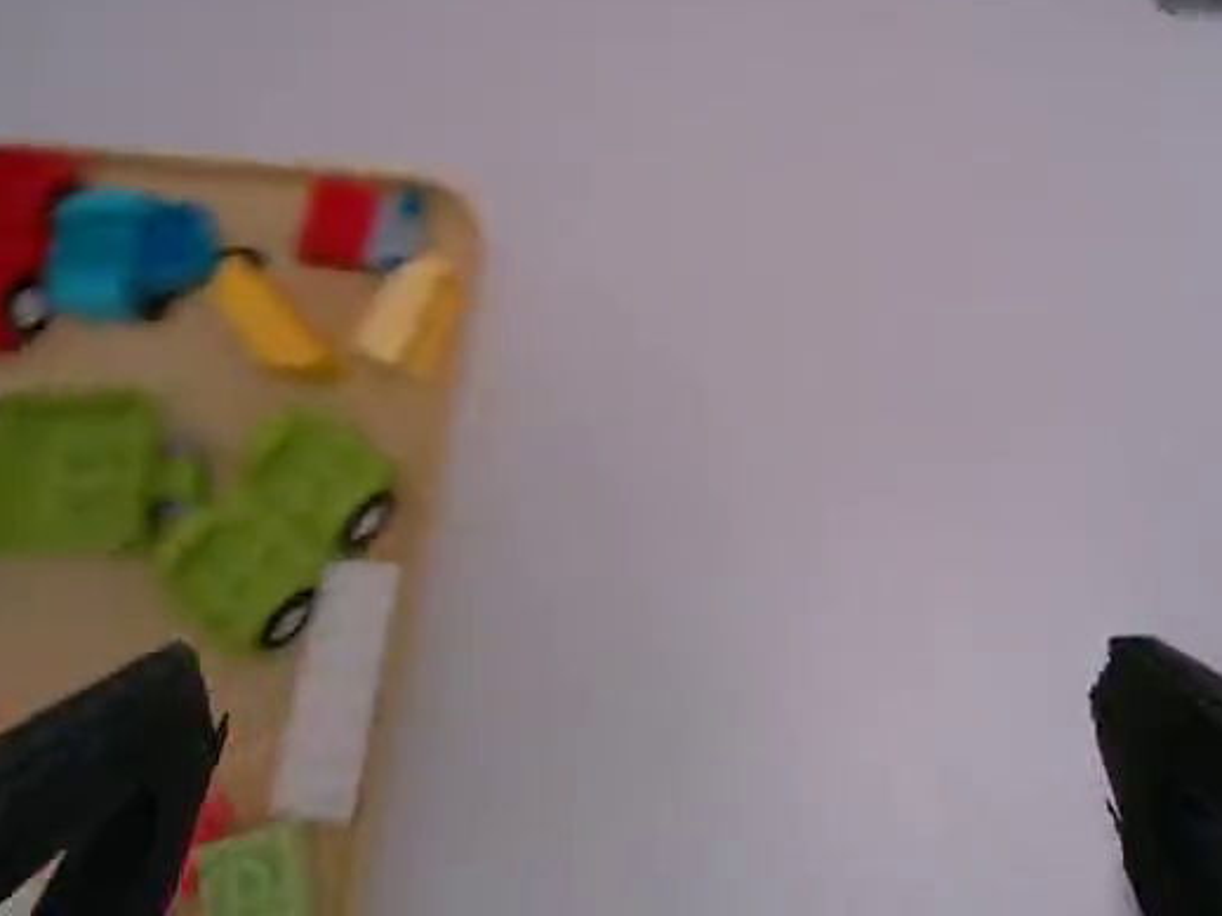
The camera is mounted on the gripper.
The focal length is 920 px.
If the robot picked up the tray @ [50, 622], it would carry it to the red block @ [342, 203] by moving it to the right in the frame.
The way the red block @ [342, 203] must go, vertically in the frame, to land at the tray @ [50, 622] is down.
